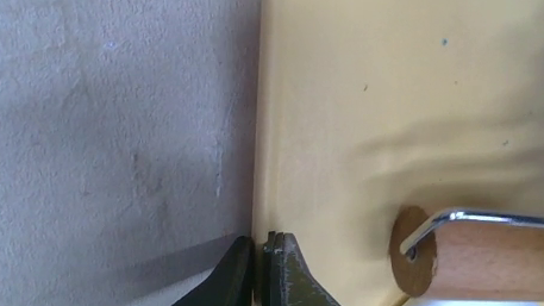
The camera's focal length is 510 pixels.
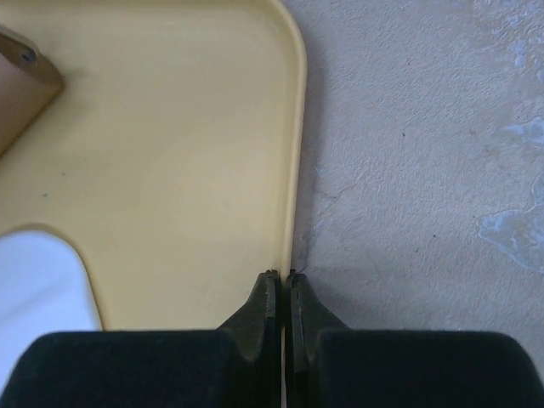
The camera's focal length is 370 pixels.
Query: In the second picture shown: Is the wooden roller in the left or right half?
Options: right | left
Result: left
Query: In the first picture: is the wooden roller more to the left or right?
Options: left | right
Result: right
